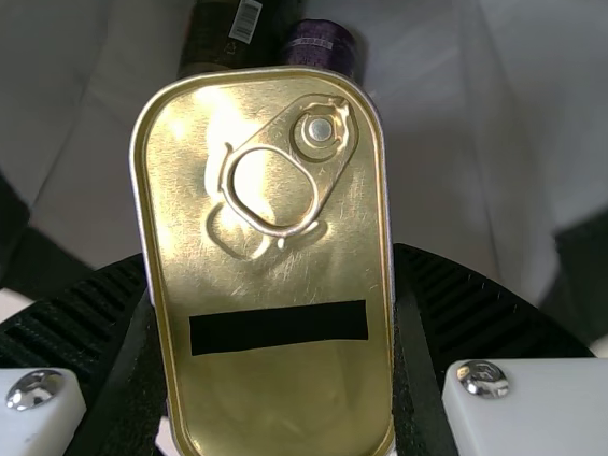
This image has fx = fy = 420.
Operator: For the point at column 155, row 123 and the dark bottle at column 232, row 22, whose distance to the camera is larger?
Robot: The dark bottle at column 232, row 22
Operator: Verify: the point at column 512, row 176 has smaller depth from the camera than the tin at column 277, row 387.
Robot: No
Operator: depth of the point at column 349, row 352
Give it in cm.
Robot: 9.6 cm
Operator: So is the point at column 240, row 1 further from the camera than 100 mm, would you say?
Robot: Yes
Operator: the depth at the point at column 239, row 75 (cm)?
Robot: 9.0 cm
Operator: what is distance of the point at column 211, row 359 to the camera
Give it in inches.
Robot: 3.8 in
